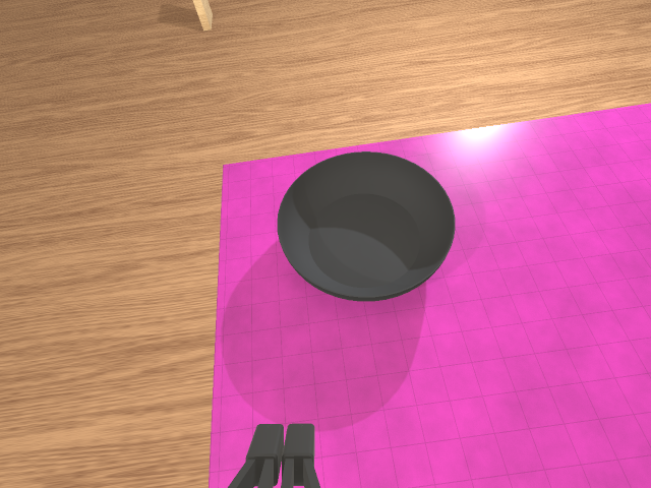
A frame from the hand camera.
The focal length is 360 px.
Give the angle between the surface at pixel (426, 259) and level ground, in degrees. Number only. 41
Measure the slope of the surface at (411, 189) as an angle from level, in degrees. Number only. 49
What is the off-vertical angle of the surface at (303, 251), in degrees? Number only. 53
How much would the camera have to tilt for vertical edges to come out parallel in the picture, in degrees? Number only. 59
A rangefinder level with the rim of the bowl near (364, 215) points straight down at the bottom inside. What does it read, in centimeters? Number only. 5.4
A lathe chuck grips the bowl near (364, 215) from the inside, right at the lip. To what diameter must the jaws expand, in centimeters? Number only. 22.9
